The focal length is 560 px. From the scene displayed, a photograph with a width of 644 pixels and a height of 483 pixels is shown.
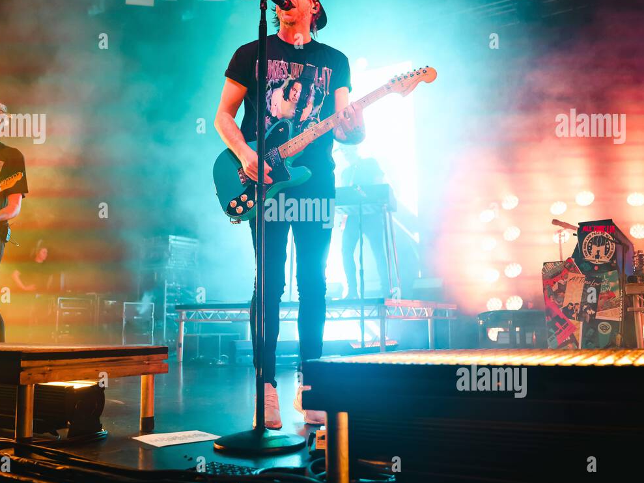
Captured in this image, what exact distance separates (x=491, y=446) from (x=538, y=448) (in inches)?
3.8

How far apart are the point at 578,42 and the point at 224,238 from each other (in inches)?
247

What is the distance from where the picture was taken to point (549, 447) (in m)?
1.19

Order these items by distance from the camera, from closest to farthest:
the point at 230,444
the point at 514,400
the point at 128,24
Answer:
1. the point at 514,400
2. the point at 230,444
3. the point at 128,24

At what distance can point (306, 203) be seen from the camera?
234cm

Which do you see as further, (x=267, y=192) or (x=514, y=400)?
(x=267, y=192)

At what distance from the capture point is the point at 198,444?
194 cm

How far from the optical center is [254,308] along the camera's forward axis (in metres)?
2.29

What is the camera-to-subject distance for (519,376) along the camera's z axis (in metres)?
1.17

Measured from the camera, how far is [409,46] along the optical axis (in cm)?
947

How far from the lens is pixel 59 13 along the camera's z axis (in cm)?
831

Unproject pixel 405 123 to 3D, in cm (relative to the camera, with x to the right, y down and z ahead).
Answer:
(136, -194, 922)

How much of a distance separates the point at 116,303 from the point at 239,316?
178cm

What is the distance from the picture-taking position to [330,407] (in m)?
1.34

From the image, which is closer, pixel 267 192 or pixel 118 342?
pixel 267 192

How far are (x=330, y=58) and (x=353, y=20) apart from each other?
7.54 m

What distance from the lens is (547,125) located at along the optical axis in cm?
876

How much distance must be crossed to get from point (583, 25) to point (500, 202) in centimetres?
288

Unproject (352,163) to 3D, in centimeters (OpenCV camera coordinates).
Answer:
(43, -110, 792)

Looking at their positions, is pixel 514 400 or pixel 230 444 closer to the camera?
pixel 514 400

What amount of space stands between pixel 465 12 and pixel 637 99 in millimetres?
2893

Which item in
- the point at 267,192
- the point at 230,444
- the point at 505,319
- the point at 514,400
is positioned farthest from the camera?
the point at 505,319

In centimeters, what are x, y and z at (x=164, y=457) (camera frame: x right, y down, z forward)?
(-49, 67, 170)
